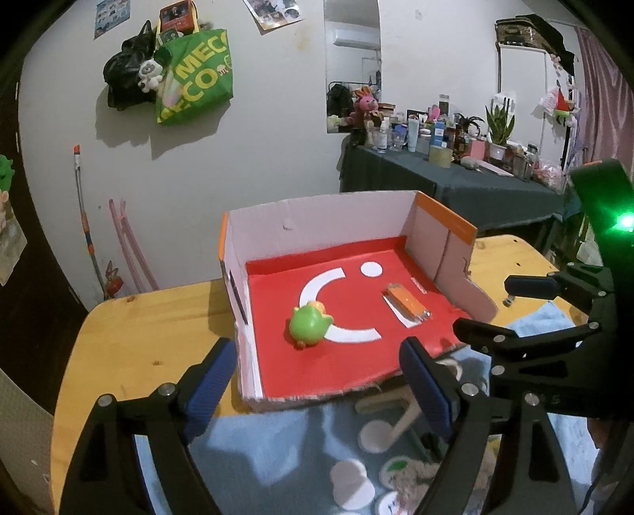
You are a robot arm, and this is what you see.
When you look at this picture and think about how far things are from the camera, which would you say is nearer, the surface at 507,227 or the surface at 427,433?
The surface at 427,433.
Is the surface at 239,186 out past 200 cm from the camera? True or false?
False.
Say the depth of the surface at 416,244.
36.7 cm.
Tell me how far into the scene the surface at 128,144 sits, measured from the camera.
73.4 cm.
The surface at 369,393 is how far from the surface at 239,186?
108.7 cm.
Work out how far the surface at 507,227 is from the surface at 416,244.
85.5 cm.
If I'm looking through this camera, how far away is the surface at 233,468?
15.0 cm.
